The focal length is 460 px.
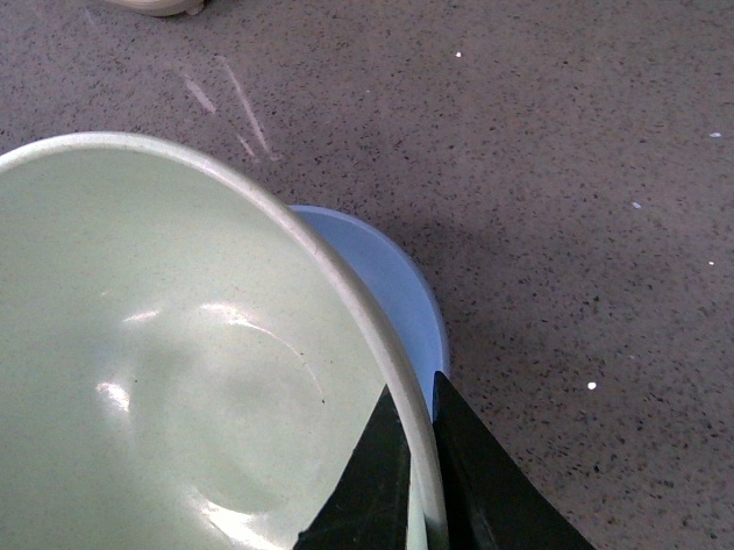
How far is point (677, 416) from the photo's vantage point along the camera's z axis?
0.671 feet

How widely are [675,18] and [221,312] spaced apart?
298 millimetres

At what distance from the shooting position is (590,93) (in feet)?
0.847

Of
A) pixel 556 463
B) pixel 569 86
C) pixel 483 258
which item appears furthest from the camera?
pixel 569 86

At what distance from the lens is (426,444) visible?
7.3cm

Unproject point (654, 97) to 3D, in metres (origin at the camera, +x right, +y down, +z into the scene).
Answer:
(0.157, -0.097, 0.252)

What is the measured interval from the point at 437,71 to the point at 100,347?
233mm

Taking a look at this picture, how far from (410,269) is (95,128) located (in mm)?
243

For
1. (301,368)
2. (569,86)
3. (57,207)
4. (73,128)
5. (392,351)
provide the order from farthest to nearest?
(73,128) → (569,86) → (301,368) → (57,207) → (392,351)

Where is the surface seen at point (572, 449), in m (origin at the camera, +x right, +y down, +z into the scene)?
(0.093, 0.079, 0.207)

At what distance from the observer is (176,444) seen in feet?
0.464

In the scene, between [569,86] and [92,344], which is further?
[569,86]

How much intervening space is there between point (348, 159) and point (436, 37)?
97 millimetres

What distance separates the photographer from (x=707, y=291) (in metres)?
0.218

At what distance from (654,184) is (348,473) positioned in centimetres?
23.9

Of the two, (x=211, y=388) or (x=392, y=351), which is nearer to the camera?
(x=392, y=351)

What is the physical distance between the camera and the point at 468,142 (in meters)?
0.260

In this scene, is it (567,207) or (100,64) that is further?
(100,64)

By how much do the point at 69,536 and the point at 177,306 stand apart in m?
0.073

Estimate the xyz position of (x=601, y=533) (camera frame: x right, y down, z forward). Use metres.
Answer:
(0.101, 0.111, 0.196)

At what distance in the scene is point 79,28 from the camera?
1.071ft

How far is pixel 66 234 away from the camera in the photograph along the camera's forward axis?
12.0 cm

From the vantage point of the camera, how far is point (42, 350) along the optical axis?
135 mm
